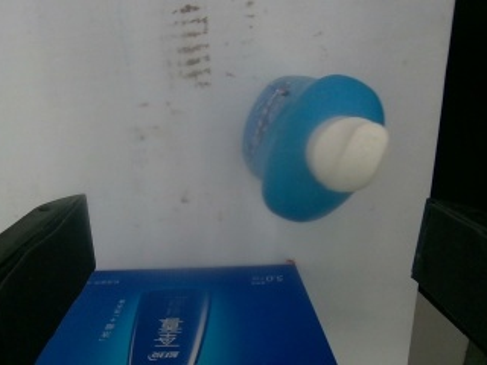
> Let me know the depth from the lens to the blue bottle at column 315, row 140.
14.4 cm
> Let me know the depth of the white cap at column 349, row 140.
13.3 cm
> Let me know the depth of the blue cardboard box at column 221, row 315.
28.3 cm
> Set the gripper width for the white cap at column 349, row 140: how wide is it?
3.0 cm
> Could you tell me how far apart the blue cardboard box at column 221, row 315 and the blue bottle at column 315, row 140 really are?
19.6 cm
